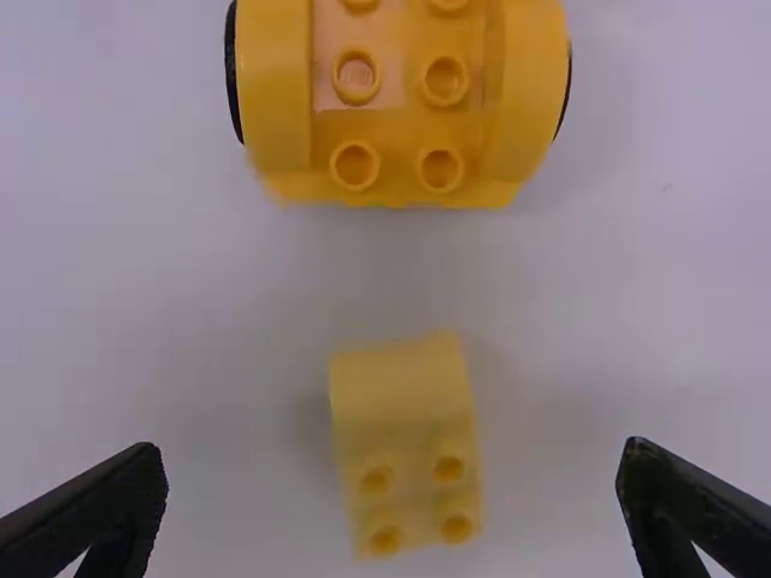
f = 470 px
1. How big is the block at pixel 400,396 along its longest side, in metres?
I'd put the block at pixel 400,396 at 0.048 m.
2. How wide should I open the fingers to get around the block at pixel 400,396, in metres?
Somewhere near 0.031 m.
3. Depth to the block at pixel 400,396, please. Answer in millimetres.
Maybe 103 mm.
